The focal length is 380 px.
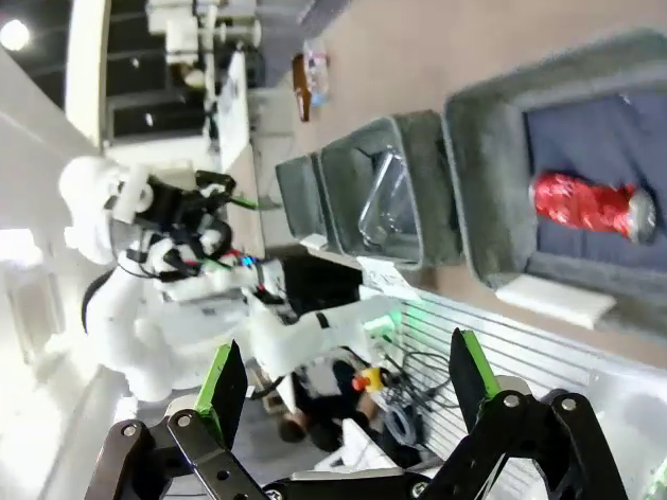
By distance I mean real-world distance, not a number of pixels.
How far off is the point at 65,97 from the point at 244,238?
4.050 metres

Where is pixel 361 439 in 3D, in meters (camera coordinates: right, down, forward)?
(0.084, 0.577, 1.084)

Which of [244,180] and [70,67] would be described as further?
[70,67]

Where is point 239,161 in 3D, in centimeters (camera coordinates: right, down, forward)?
(-57.7, -54.3, 228.5)

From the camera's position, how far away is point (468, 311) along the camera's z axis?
30.48 inches

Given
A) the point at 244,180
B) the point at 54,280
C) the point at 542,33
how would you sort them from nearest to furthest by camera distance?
the point at 542,33, the point at 244,180, the point at 54,280

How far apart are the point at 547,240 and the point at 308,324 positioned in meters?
0.725

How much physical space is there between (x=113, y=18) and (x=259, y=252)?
15.131 feet

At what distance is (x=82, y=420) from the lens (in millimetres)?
2680

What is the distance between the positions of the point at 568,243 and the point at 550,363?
12.09 inches

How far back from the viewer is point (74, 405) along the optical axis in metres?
2.632

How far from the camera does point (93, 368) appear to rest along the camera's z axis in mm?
3359

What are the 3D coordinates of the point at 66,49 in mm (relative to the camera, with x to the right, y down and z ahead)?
(-3539, -2685, 3749)

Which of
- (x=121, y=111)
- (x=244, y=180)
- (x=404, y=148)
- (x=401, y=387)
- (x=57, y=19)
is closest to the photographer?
(x=404, y=148)

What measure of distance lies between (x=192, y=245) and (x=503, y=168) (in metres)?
0.417

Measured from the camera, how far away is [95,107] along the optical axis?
171.55 inches

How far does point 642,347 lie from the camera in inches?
11.58

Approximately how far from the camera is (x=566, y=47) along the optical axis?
32.1 cm

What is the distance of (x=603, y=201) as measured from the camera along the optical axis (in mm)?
289

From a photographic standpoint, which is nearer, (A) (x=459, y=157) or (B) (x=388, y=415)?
(A) (x=459, y=157)

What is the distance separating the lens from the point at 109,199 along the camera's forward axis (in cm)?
46.4

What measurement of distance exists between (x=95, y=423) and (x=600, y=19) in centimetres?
417.7

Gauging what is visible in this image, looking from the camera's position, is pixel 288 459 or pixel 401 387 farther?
pixel 288 459
